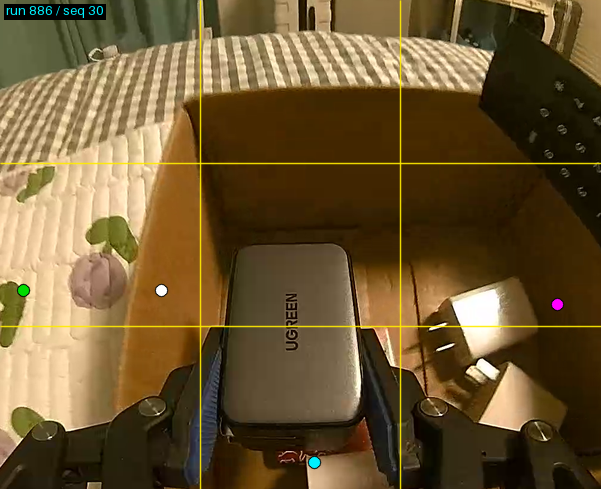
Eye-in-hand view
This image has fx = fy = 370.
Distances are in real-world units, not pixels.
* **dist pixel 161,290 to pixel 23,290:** 16.4 cm.
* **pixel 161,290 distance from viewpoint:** 12.4 cm.
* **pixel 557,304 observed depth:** 18.6 cm.
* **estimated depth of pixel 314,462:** 14.7 cm.
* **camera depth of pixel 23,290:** 20.4 cm.
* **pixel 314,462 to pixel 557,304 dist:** 16.9 cm.
